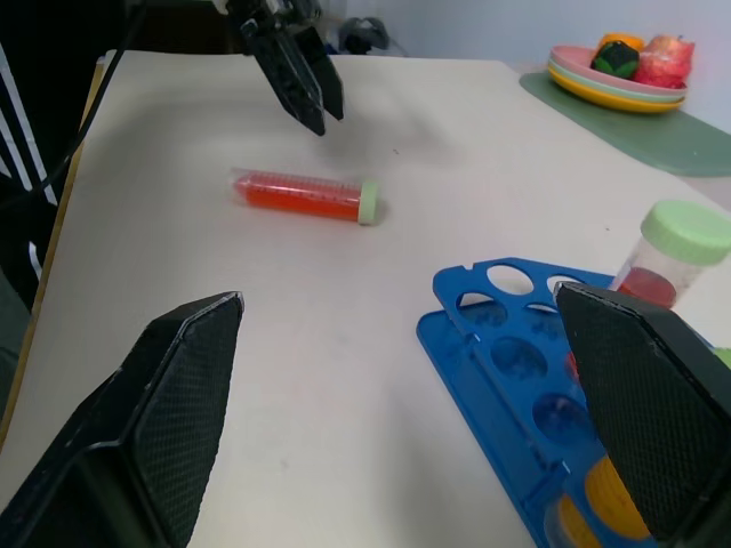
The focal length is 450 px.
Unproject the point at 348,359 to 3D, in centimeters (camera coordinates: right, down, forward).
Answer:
(-0.5, 5.1, 26.4)

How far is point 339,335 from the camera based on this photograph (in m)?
0.276

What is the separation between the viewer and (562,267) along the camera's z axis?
27.6cm

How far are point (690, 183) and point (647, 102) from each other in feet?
0.582

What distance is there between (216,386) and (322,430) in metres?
0.158

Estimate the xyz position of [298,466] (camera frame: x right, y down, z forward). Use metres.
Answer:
(-0.028, 0.093, 0.214)

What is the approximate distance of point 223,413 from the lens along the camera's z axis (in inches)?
3.43

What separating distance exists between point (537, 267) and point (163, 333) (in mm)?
247

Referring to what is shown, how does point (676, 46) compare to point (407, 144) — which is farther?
point (676, 46)

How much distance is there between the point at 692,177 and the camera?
0.502 m

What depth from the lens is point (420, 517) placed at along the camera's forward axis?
20.2 cm

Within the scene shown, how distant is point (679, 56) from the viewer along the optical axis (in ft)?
1.984

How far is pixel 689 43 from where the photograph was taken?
608mm

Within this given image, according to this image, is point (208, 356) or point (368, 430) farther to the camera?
point (368, 430)

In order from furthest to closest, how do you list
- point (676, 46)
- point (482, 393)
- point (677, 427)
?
point (676, 46)
point (482, 393)
point (677, 427)

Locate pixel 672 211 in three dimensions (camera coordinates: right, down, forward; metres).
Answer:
(0.139, -0.027, 0.195)

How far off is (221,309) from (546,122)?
600mm

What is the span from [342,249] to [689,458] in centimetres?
28.3

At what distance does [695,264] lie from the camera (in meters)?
0.181

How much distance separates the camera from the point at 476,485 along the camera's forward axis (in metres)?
0.215

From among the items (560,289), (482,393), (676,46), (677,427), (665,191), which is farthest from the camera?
(676,46)

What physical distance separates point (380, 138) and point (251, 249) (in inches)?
8.56

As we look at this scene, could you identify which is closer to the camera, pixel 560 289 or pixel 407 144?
pixel 560 289
